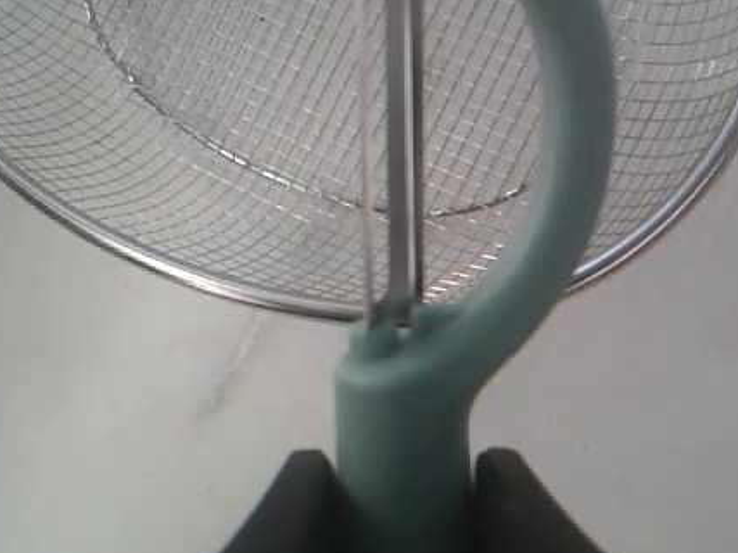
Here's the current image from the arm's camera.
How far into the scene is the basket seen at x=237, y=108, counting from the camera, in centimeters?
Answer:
The basket seen at x=237, y=108 sits about 32.5 centimeters away.
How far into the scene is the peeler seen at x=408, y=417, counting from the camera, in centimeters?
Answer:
The peeler seen at x=408, y=417 sits about 10.4 centimeters away.
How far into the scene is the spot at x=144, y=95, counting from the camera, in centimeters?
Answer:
The spot at x=144, y=95 sits about 33.2 centimeters away.
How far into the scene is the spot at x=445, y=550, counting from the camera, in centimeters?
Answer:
The spot at x=445, y=550 sits about 8.8 centimeters away.
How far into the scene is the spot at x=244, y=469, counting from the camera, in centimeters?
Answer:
The spot at x=244, y=469 sits about 30.7 centimeters away.
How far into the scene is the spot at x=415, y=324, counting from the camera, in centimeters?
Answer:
The spot at x=415, y=324 sits about 10.8 centimeters away.
